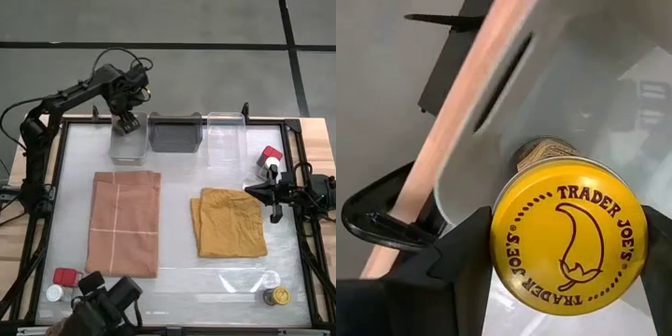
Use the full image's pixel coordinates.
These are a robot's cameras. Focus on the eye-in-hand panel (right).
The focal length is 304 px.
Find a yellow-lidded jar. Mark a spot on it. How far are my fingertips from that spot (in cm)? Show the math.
Where the fingertips would meet: pixel (562, 223), depth ≈ 11.0 cm
Yellow-lidded jar: pixel (569, 244), depth ≈ 8.3 cm
Forward = object depth − fingertip depth = 8.3 − 11.0 = -2.7 cm
Right of the fingertips ≈ -0.1 cm
Down from the fingertips ≈ 0.1 cm
Total distance = √(forward² + right² + down²) = √((-2.7)² + (-0.1)² + 0.1²) = 2.7 cm
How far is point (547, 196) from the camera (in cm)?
8.1
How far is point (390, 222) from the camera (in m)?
0.224
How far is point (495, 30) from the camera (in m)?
0.170
